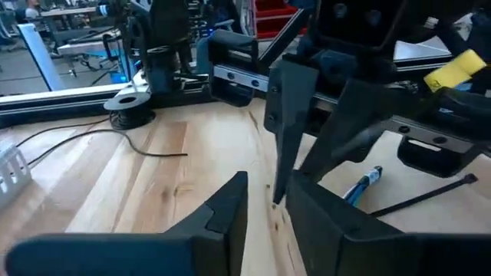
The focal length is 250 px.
teleop check: sideways distance from claw to the thin black strap?
[A] right 187 millimeters [B] left 187 millimeters
A
What is the projected distance from the fingertips to the thin black strap along the approach direction?
[A] 97 millimeters [B] 200 millimeters [C] 23 millimeters [D] 47 millimeters
A
